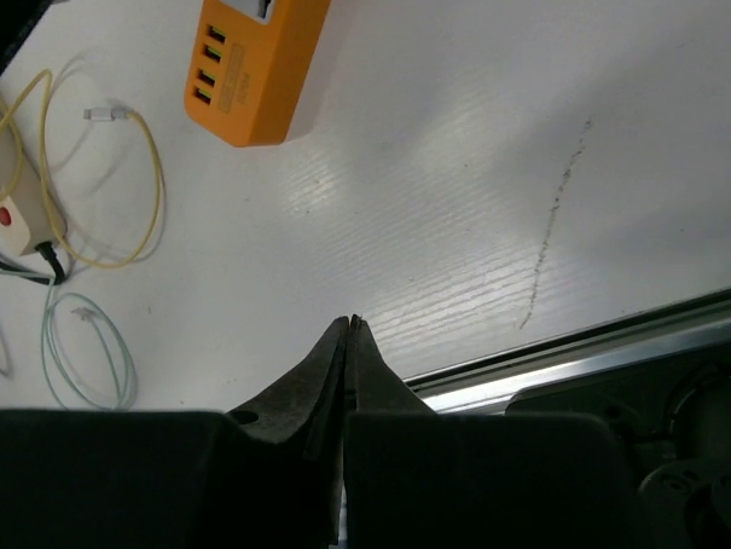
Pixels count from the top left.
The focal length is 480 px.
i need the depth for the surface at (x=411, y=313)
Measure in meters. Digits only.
0.259
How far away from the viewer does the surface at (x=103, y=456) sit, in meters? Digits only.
0.032
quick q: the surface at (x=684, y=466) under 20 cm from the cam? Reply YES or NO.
YES
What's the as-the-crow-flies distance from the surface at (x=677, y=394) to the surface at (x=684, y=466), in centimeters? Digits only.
8.2
